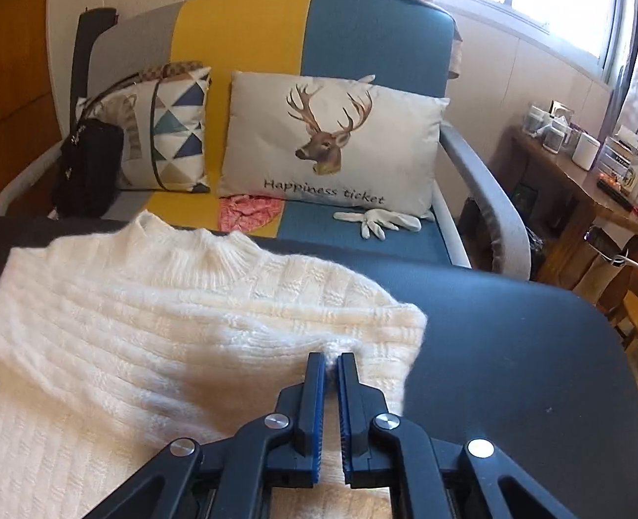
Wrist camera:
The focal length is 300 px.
The black bag seen at <87, 167> has a depth from the camera of fifty-five centimetres.
The table seen at <509, 354> has a depth from the camera of twenty-three centimetres.
The pink cloth seen at <248, 214> has a depth from the camera of sixty-five centimetres.
The sweater seen at <139, 330> has a depth from the camera of twenty-one centimetres.
The white glove seen at <381, 223> has a depth from the camera of sixty-six centimetres.
The deer cushion seen at <331, 141> has a depth from the camera of sixty-one centimetres.
The camera sees the cluttered wooden desk seen at <583, 182> at a depth of sixty centimetres.
